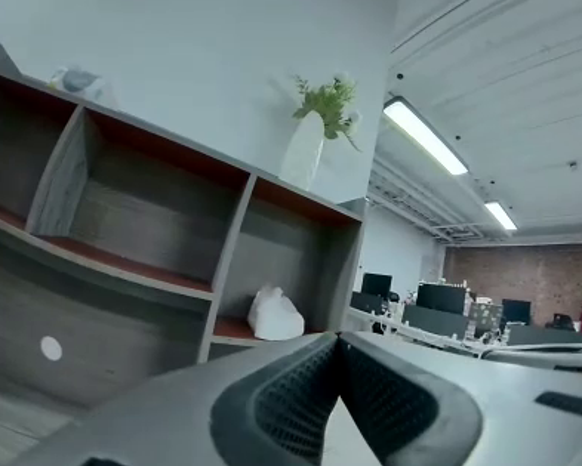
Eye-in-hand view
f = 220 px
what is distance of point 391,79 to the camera 161.0 cm
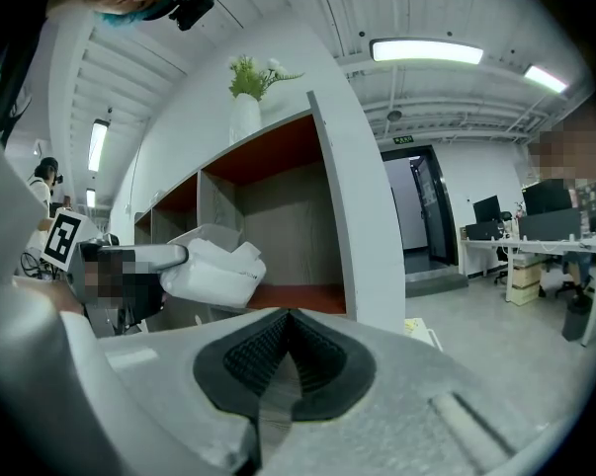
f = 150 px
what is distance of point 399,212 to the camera 291.7 cm
